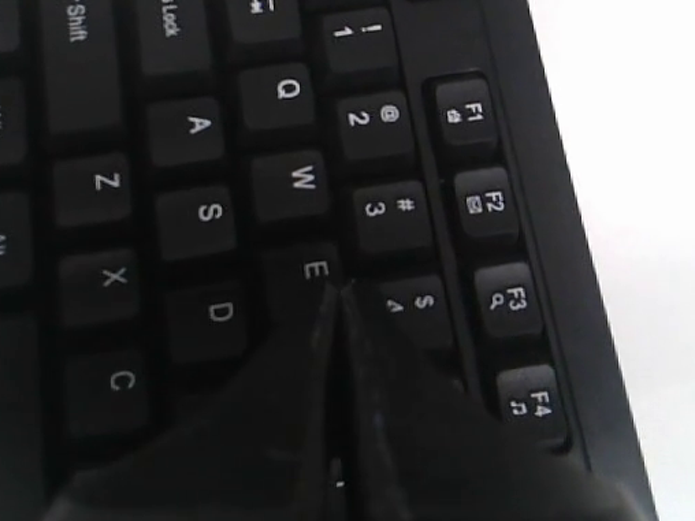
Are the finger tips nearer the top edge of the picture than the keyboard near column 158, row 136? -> no
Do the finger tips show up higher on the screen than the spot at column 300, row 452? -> yes
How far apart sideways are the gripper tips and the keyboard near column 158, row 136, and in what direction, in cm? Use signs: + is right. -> -3.5
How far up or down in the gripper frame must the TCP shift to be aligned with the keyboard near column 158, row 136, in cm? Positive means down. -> -3.4
